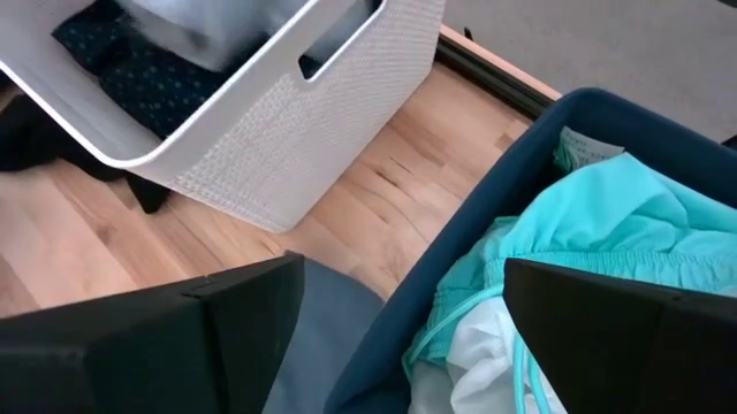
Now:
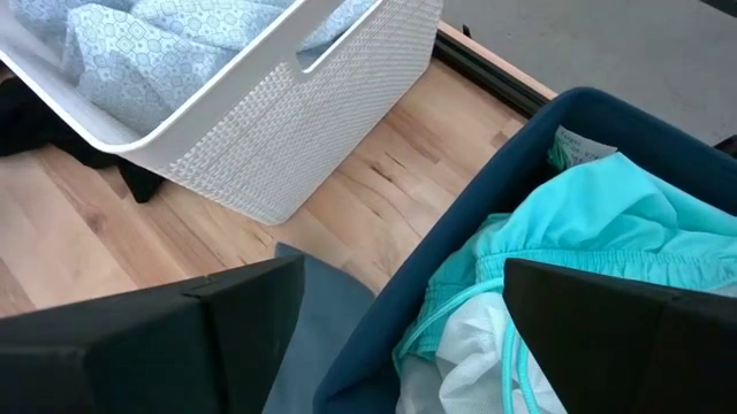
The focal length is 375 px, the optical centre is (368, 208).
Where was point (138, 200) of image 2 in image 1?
[147, 211]
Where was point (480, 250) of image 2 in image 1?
[488, 254]
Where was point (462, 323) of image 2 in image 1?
[472, 328]
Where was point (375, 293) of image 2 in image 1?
[384, 299]
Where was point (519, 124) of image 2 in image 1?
[524, 126]
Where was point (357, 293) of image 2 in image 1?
[366, 300]
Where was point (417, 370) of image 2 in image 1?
[428, 376]
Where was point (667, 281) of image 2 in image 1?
[679, 281]
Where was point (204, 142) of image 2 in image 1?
[211, 154]
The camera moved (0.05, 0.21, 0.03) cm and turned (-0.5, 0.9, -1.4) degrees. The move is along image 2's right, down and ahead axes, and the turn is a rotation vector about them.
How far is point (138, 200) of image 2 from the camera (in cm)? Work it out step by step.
In image 1: (147, 211)
Lens distortion: small
Without the rotation = (147, 211) rotated by (0.5, -0.9, 1.4) degrees = (139, 202)
Parallax in y = 202 - 200 = 2 px, too small to triangulate
Depth by eye ≈ 41.0 cm
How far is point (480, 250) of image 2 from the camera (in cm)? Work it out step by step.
In image 1: (488, 254)
Lens distortion: small
Without the rotation = (488, 254) rotated by (0.5, -0.9, 1.4) degrees = (480, 253)
Parallax in y = 253 - 250 = 3 px, too small to triangulate
Depth by eye ≈ 24.2 cm
